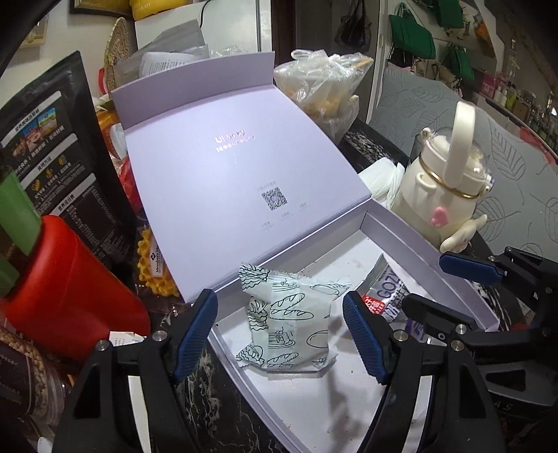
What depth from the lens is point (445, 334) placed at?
82mm

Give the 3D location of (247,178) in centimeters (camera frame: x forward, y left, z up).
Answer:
(19.8, 2.9, 5.5)

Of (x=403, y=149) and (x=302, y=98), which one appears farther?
(x=403, y=149)

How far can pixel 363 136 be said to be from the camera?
1.548 feet

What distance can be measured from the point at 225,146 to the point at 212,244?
0.106 metres

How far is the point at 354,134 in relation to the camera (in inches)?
18.78

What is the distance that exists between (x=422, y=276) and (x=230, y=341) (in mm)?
223

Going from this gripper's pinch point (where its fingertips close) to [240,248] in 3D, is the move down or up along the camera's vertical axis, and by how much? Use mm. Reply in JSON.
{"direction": "up", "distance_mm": 24}

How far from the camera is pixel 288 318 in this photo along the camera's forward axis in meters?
0.144

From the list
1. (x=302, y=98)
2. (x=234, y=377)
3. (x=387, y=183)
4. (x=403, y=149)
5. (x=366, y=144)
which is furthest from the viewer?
(x=403, y=149)

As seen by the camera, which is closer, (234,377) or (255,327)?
(234,377)

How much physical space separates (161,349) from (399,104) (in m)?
0.918

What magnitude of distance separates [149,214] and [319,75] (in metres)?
0.294

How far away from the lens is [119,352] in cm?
6.2

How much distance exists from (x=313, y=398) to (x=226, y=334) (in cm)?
10.2

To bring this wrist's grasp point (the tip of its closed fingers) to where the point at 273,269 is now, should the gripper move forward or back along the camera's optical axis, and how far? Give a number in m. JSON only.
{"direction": "forward", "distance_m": 0.063}

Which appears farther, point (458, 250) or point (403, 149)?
point (403, 149)

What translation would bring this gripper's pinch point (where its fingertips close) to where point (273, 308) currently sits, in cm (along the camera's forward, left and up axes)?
(1.6, 0.3, -1.7)

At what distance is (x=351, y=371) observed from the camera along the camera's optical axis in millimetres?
162

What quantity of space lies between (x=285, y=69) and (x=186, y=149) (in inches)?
8.19

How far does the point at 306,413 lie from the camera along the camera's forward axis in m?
0.139

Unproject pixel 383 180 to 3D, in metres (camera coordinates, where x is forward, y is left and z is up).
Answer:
(0.296, -0.163, 0.085)

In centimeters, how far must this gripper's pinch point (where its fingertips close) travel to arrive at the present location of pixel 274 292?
2.2

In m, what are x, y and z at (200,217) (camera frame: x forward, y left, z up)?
(0.175, 0.067, 0.016)

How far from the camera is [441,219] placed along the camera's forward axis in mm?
163

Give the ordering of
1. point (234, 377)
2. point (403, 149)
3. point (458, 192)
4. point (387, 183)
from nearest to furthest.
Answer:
point (234, 377), point (458, 192), point (387, 183), point (403, 149)

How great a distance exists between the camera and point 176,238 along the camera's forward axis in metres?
0.165
